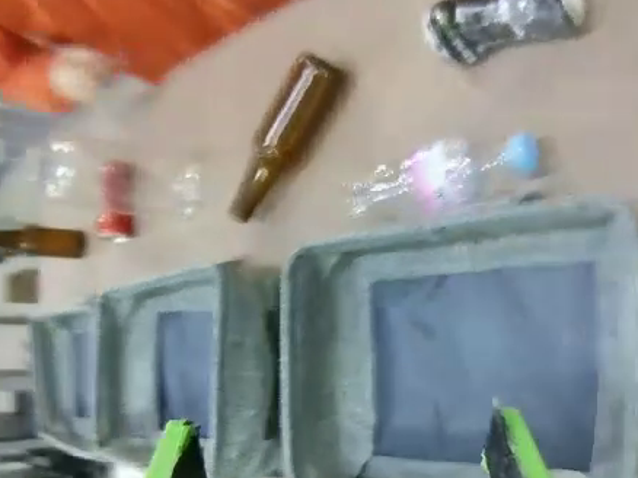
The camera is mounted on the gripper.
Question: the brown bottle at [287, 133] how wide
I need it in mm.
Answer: Side to side, the width of the brown bottle at [287, 133] is about 57 millimetres.

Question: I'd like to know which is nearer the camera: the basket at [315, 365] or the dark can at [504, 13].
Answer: Of the basket at [315, 365] and the dark can at [504, 13], nearest the camera position is the dark can.

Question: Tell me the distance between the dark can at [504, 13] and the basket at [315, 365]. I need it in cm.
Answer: As the crow flies, the dark can at [504, 13] to the basket at [315, 365] is 34.4 centimetres.

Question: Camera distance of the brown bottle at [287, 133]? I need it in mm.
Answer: The distance from the camera to the brown bottle at [287, 133] is 525 millimetres.

